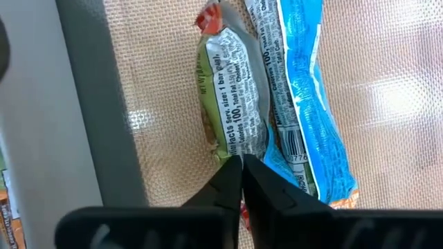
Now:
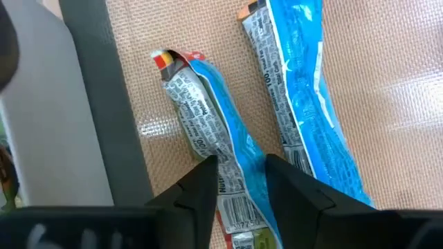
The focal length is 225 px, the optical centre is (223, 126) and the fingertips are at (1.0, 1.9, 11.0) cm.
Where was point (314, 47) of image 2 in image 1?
[314, 29]
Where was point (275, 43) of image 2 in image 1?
[277, 20]
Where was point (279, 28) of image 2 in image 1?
[283, 5]
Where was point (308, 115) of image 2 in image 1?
[304, 96]
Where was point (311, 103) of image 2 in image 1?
[308, 84]
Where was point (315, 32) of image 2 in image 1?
[316, 13]
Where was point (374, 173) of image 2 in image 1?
[358, 157]
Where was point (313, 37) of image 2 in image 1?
[314, 19]
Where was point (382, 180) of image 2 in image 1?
[363, 164]
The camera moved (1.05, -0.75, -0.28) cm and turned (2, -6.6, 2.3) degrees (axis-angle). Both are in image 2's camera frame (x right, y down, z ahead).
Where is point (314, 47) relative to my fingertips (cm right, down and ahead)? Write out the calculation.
In image 1: (314, 29)
Lens distortion: small
Without the rotation = (314, 29) rotated by (-2, 6.6, -2.3) degrees = (340, 29)
Parallax in x = 340 - 314 = 26 px
Pixels from centre = 340 - 223 = 117 px
Depth = (focal length × move right - pixels from centre × move ahead) / parallax = (225 × 1.05 - 117 × (-0.28)) / 26 = (236.25 - (-32.76)) / 26 = 269.01 / 26 = 10.3 cm
Right of the camera = (x - centre x) × depth / focal length = (314 - 223) × 10.3 / 225 = 4.2 cm
Down from the camera = (y - centre y) × depth / focal length = (47 - 126) × 10.3 / 225 = -3.6 cm
From the fingertips = (right, down, depth) - fingertips = (4.2, -3.6, 10.3) - (1.0, 1.9, 11.0) = (3.2, -5.5, -0.7) cm
Between the fingers? no
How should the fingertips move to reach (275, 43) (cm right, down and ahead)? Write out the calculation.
In image 1: (277, 20)
Lens distortion: small
Without the rotation = (277, 20) rotated by (-2, 6.6, -2.3) degrees = (300, 23)
Parallax in x = 300 - 275 = 25 px
Pixels from centre = 300 - 223 = 77 px
Depth = (focal length × move right - pixels from centre × move ahead) / parallax = (225 × 1.05 - 77 × (-0.28)) / 25 = (236.25 - (-21.56)) / 25 = 257.81 / 25 = 10.3 cm
Right of the camera = (x - centre x) × depth / focal length = (275 - 223) × 10.3 / 225 = 2.4 cm
Down from the camera = (y - centre y) × depth / focal length = (43 - 126) × 10.3 / 225 = -3.8 cm
From the fingertips = (right, down, depth) - fingertips = (2.4, -3.8, 10.3) - (1.0, 1.9, 11.0) = (1.4, -5.7, -0.7) cm
Between the fingers? no
